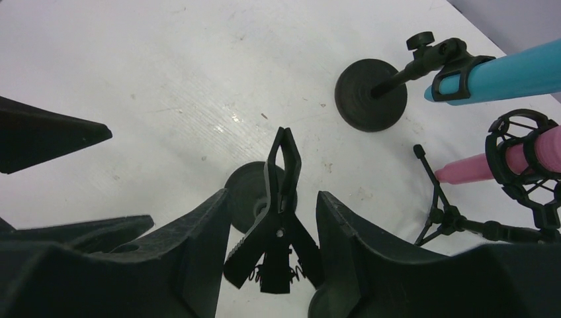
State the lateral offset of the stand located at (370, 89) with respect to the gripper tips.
14 centimetres right.

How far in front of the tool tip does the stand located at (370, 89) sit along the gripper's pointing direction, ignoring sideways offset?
Around 28 centimetres.

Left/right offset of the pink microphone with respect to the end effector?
24 centimetres right.

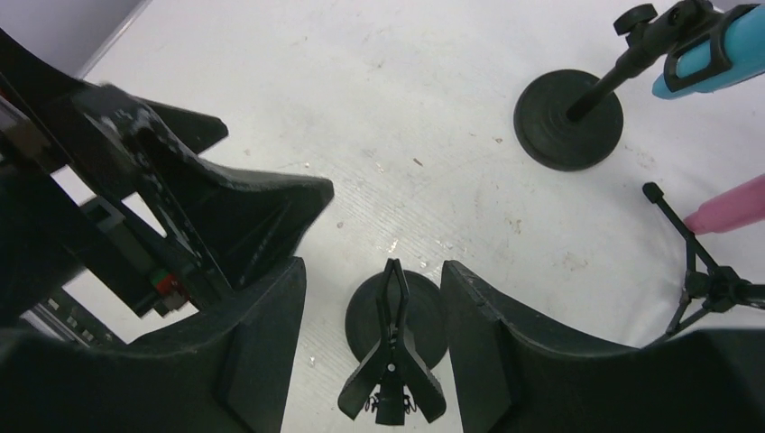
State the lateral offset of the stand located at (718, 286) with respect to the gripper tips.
30 centimetres right.

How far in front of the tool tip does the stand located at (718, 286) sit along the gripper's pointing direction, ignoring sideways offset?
Around 9 centimetres.

